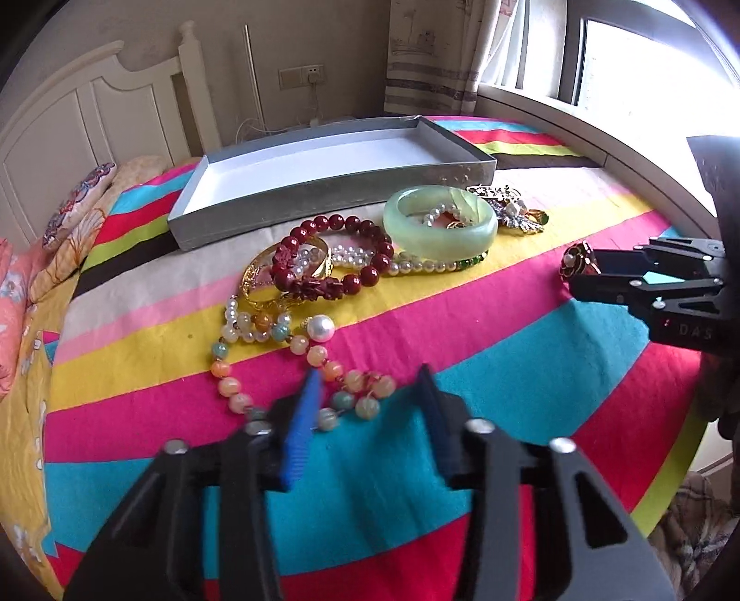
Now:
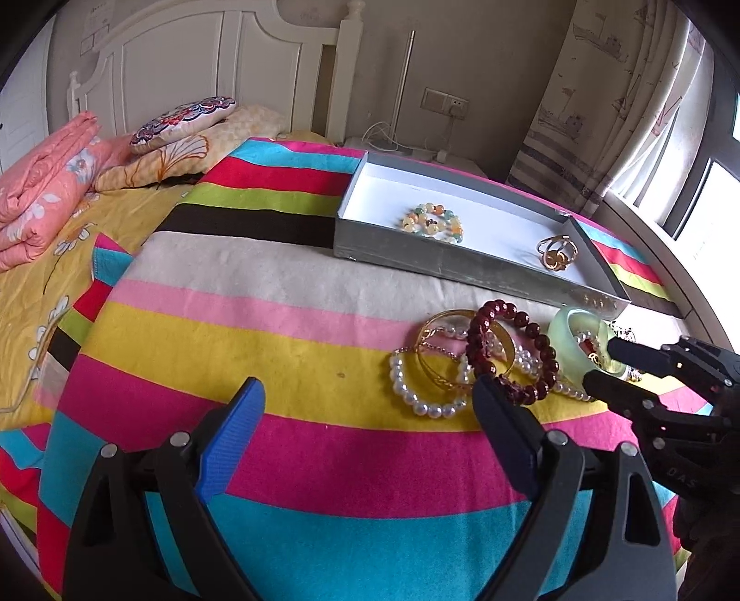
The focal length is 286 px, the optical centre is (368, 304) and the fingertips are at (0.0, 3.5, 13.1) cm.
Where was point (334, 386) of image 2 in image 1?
[186, 346]
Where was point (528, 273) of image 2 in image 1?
[355, 179]
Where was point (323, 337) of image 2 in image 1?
[177, 314]
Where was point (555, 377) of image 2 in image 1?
[388, 259]
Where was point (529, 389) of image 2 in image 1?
[347, 278]
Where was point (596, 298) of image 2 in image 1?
[455, 173]
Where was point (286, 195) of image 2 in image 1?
[152, 224]
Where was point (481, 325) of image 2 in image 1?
[285, 245]
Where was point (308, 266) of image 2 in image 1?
[166, 268]
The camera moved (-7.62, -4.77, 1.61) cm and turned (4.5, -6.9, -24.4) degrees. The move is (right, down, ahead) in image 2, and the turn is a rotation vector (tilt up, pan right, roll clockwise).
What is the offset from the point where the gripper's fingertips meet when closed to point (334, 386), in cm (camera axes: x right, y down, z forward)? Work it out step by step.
In image 1: (186, 346)
Lens distortion: too large to triangulate
Estimated depth ≈ 13.8 cm
Right of the camera ≈ -1.7 cm
Down from the camera ≈ 4.1 cm
From the fingertips = (right, down, depth) - fingertips = (-1.7, 4.1, 13.8) - (0.0, 3.5, 13.1) = (-1.7, 0.6, 0.7) cm
Between the fingers? maybe
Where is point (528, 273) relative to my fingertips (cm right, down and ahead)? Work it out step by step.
In image 1: (355, 179)
Lens distortion: too large to triangulate
Estimated depth ≈ 18.9 cm
Right of the camera ≈ 12.0 cm
Down from the camera ≈ -2.3 cm
From the fingertips = (right, down, depth) - fingertips = (12.0, -2.3, 18.9) - (0.0, 3.5, 13.1) = (12.0, -5.8, 5.8) cm
Between the fingers? no
